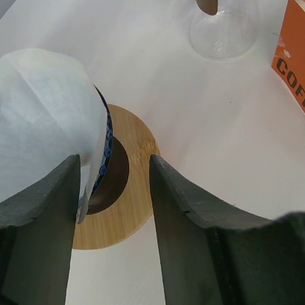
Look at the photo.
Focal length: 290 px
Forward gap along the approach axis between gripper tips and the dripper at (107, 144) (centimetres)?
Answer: Around 0.7cm
